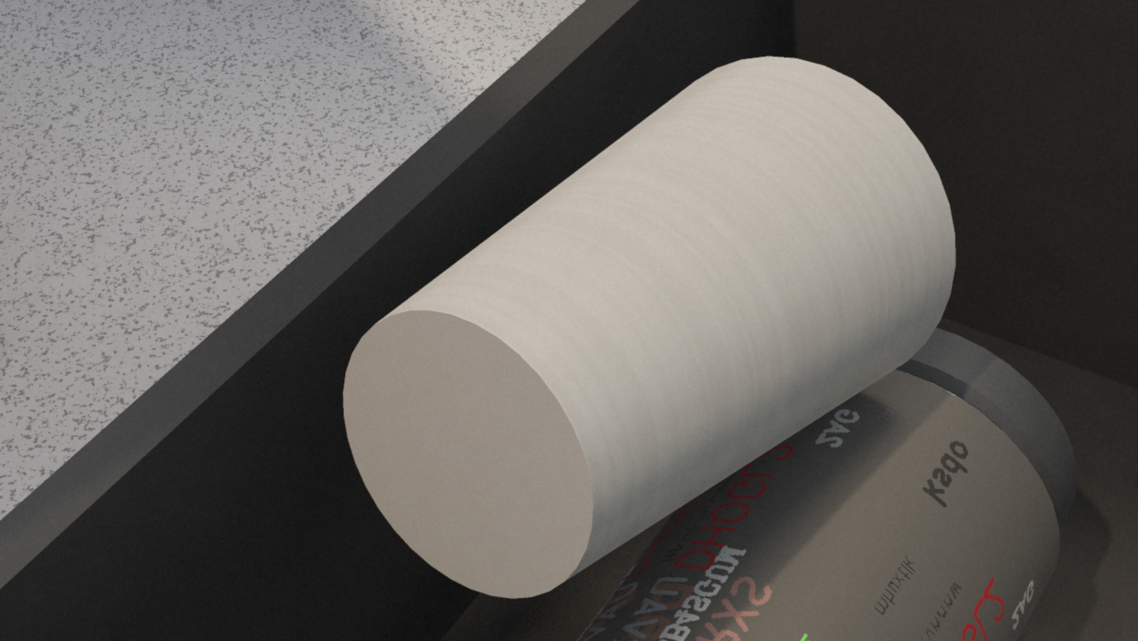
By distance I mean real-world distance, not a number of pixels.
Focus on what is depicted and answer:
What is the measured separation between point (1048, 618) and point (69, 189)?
12.01 inches

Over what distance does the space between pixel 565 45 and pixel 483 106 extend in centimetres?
2.5

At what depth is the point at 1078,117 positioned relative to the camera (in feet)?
1.234

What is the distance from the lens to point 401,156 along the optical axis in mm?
500

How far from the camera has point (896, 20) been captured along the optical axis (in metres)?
0.388

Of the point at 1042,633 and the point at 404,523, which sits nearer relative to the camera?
the point at 404,523

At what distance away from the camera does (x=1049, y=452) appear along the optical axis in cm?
32.9

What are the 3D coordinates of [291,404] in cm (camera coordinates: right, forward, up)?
(-4.7, 27.9, -1.4)

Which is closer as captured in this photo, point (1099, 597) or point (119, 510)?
point (119, 510)

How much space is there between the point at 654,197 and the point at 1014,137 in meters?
0.160

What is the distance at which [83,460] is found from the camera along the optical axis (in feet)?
0.817

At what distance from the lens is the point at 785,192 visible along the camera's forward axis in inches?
10.62

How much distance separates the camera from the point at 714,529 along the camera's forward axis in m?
0.302

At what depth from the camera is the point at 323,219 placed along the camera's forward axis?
0.479m

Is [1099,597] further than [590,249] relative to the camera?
Yes

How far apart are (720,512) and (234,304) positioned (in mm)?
195

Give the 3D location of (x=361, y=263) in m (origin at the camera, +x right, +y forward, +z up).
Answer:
(-0.036, 0.283, 0.010)
